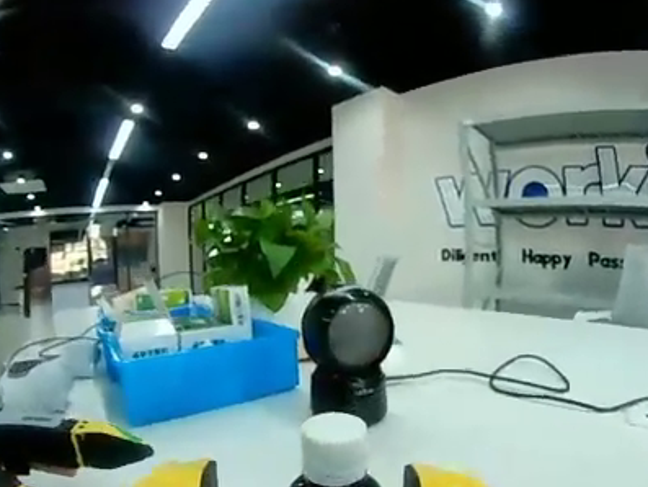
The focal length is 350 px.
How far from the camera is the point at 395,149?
3144mm

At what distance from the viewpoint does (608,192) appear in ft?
5.871

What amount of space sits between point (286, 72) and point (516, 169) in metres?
2.332

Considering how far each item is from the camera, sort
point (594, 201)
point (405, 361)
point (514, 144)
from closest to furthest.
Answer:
1. point (405, 361)
2. point (594, 201)
3. point (514, 144)

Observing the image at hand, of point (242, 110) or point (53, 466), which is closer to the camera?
point (53, 466)

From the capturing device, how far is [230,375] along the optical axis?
359mm

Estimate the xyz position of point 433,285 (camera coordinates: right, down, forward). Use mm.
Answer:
(960, 347, 2913)

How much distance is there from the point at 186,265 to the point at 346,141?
14.713 ft

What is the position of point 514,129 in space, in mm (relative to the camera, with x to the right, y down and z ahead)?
(1298, -837, 2046)

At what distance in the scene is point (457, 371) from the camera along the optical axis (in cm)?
43.2

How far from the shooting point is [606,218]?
1800 millimetres

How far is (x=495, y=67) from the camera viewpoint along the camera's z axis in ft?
8.038

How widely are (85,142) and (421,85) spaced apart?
447.0 centimetres

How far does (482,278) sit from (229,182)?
17.304 feet

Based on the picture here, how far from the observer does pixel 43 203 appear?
16.470 ft

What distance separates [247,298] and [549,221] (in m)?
2.434

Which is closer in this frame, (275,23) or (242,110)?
(275,23)

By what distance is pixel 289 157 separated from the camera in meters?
5.204

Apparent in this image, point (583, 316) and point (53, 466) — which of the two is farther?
point (583, 316)

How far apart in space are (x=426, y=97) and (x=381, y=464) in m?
3.306

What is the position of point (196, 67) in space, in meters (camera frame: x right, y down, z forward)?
(-1.226, -1.789, 2.949)

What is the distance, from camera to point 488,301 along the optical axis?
2283mm

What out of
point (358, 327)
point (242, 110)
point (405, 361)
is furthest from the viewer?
point (242, 110)
